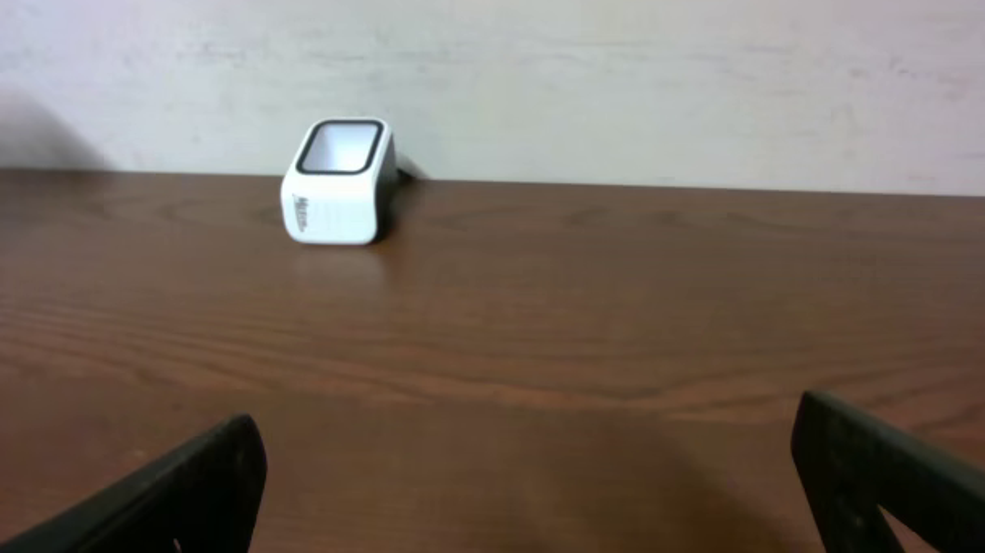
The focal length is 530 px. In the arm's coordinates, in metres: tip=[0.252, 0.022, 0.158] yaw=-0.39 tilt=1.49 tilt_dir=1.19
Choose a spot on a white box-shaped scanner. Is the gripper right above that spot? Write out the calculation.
White box-shaped scanner: at (341, 179)
Spot straight below the gripper: below the image
Gap right in the image ≈ -0.159 m
Gap up in the image ≈ 0.377 m
Image right, in the arm's axes = (cos(yaw), sin(yaw)) = (cos(-0.39), sin(-0.39)) = (0.925, -0.380)
Image up, in the arm's axes = (-sin(yaw), cos(yaw)) = (0.380, 0.925)
Move = gap right × image right + gap up × image up = -0.159 × (0.925, -0.380) + 0.377 × (0.380, 0.925) = (-0.004, 0.409) m
Goal = tip + move = (0.252, 0.022) + (-0.004, 0.409) = (0.248, 0.431) m
Length of the move = √((-0.004)² + 0.409²) = 0.409 m
Lined up (within 0.02 m)? 0.409 ≥ 0.02, so no
